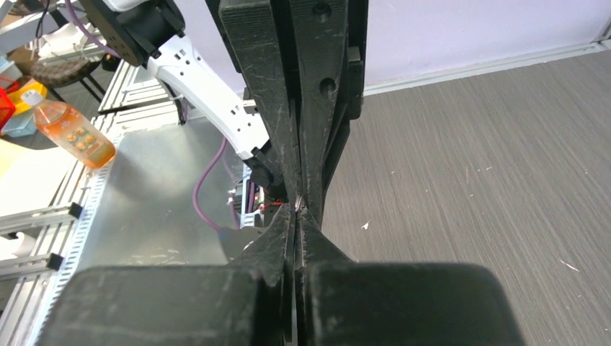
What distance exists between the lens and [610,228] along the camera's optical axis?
1.514 ft

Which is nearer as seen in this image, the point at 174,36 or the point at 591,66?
the point at 174,36

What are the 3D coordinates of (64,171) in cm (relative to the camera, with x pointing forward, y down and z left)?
(77.8, -1.4, 59.9)

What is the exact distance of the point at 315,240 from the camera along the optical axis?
3.95 inches

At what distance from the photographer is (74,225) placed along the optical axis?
0.666 metres

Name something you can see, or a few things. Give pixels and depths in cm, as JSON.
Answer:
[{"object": "orange bottle", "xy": [73, 132], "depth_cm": 65.5}]

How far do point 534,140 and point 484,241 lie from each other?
23.5cm

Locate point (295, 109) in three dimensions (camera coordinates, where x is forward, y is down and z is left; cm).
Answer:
(15.2, -3.3, 0.3)

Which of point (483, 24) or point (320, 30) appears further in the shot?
point (483, 24)

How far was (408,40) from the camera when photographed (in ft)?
2.326

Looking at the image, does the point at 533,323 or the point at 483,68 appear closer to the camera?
the point at 533,323

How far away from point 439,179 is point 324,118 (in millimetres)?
477

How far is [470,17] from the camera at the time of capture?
669mm

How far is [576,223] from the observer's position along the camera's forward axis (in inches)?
18.66

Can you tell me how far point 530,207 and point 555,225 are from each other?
0.133ft

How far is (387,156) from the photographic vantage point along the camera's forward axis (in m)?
0.611

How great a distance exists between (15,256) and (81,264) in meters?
0.166

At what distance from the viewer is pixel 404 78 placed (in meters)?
0.766
